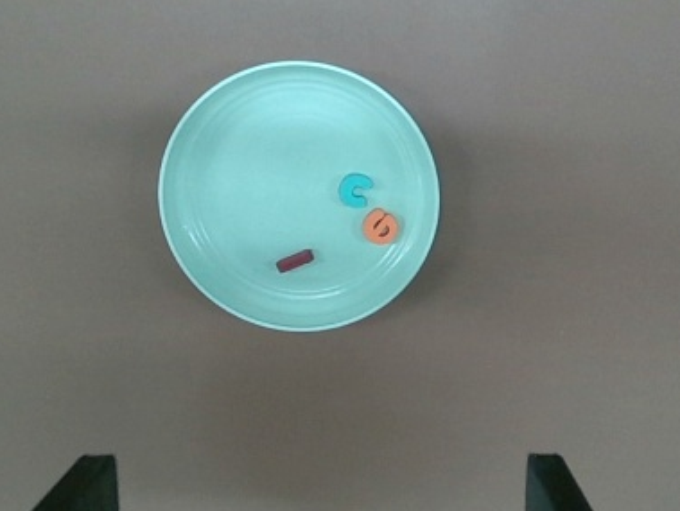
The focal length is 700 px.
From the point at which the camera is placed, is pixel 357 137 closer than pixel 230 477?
Yes

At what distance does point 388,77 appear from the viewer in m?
0.486

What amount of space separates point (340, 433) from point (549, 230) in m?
0.236

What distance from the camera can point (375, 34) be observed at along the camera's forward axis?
477mm

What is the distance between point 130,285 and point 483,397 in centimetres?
29.3

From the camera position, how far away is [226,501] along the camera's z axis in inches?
23.81

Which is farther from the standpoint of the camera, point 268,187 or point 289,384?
point 289,384

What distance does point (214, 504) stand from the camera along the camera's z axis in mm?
606

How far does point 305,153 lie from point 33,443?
0.333 metres

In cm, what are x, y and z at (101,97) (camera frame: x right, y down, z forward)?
(-17.0, -11.3, 49.4)

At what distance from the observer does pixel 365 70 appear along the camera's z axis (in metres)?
0.485

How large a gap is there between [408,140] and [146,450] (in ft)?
1.099

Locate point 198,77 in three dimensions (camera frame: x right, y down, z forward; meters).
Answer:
(-0.100, -0.126, 0.489)

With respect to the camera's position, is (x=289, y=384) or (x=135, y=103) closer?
(x=135, y=103)

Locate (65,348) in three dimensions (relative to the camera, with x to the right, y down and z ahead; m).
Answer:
(-0.215, 0.073, 0.560)

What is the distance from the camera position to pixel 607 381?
56.2 centimetres

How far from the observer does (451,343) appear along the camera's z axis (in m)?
0.553

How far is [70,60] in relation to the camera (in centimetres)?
48.6

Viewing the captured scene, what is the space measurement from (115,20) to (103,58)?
2.8 cm

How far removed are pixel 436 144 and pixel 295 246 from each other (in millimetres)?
130

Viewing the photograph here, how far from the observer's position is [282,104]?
0.489 metres
